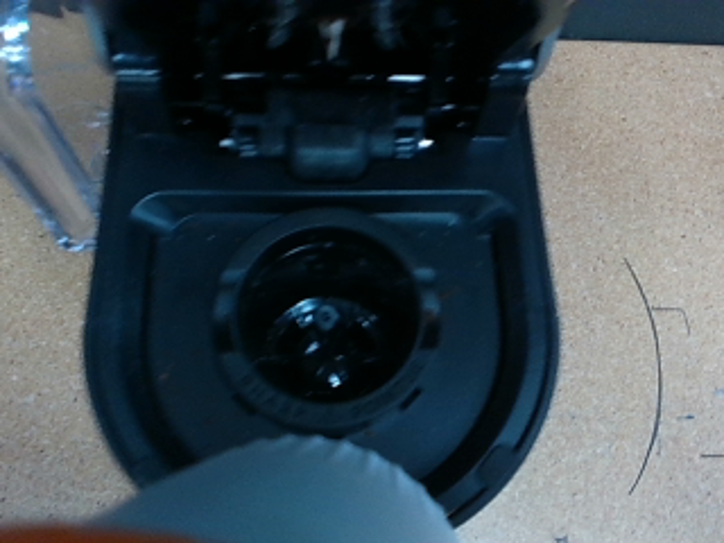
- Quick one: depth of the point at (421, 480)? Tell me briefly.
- Roughly 17.1 cm from the viewpoint.
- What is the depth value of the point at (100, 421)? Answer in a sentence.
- Its depth is about 16.1 cm.
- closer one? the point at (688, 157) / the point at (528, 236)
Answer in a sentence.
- The closer one is the point at (528, 236).
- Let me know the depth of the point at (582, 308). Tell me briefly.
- 47.6 cm from the camera.
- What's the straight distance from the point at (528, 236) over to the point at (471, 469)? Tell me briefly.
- approx 6.4 cm
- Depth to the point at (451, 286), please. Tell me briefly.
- 19.1 cm.
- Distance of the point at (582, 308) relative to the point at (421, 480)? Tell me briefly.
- ~33.3 cm
